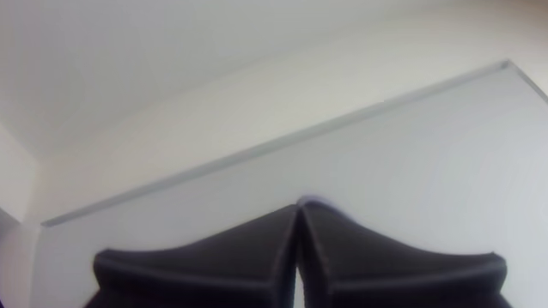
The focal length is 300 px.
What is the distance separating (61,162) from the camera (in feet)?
3.59

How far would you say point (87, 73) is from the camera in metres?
0.94

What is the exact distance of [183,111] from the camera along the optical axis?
0.98m

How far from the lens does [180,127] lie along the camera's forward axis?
37.08 inches

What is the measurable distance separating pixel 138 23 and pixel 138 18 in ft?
0.06

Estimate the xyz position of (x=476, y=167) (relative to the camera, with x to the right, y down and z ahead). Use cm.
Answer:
(46.2, 3.9, 56.4)

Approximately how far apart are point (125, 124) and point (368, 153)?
0.91 m

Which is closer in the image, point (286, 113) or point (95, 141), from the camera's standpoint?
point (286, 113)

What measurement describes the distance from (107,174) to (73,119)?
385 mm

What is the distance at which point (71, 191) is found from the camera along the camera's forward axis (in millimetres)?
956

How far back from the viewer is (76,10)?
77.1cm

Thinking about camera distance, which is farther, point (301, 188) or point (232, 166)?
point (232, 166)

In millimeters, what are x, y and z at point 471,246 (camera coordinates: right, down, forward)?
(390, 196, 475)

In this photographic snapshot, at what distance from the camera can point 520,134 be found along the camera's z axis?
1.832 ft

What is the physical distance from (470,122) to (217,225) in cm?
68.7

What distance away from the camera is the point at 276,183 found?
0.71 metres

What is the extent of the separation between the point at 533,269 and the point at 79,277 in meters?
1.18

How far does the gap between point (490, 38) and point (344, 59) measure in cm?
54.6

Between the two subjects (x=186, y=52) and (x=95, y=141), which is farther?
(x=95, y=141)

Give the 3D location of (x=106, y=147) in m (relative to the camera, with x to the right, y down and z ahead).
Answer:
(-0.663, -0.016, 1.028)

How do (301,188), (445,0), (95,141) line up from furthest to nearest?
1. (95,141)
2. (445,0)
3. (301,188)

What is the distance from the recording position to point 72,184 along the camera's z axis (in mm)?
979

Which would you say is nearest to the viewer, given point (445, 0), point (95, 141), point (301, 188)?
point (301, 188)
